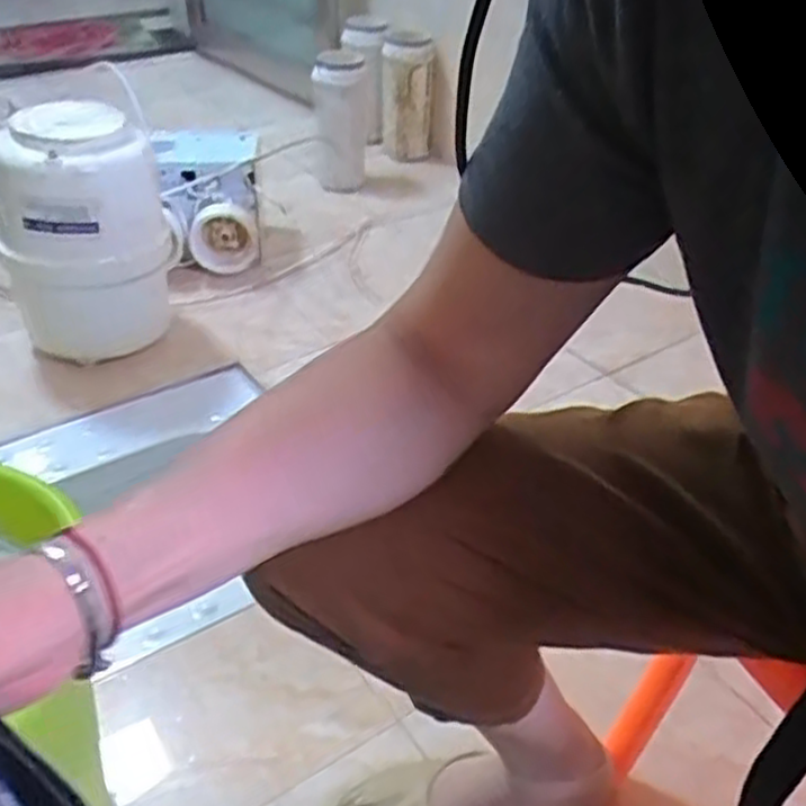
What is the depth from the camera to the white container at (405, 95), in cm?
186.1
